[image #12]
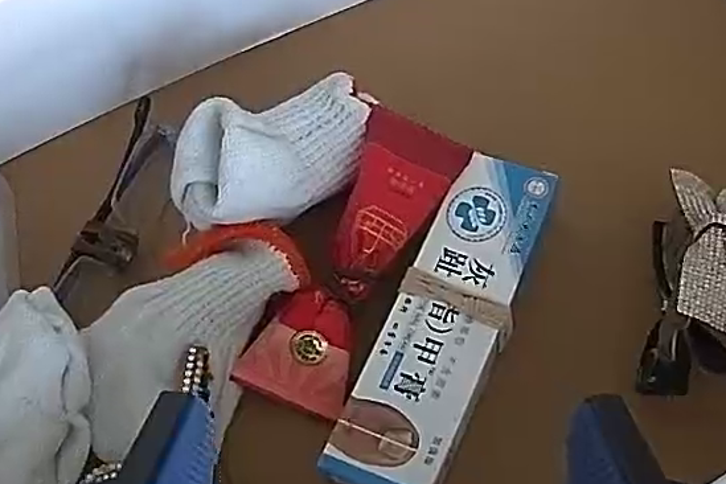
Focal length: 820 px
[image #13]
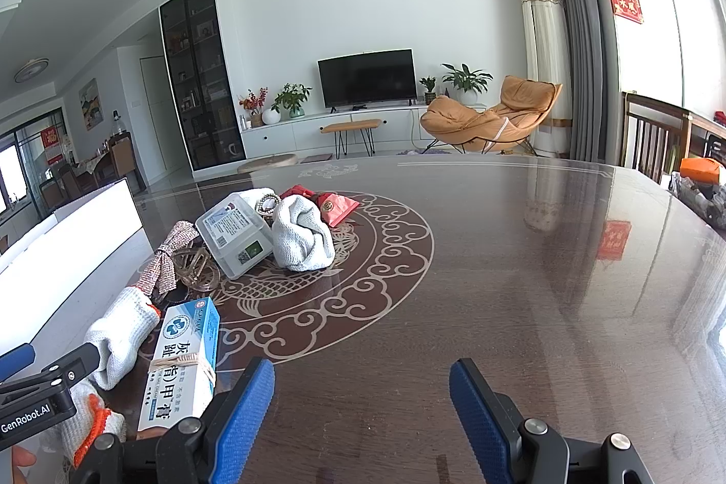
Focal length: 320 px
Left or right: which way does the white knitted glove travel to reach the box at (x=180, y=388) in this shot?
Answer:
left
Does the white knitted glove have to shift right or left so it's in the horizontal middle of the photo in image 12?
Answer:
right
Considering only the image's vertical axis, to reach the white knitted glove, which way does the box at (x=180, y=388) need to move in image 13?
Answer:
up
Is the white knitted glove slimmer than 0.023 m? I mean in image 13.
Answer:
No.
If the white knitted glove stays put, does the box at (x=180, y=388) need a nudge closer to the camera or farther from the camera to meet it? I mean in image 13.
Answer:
farther
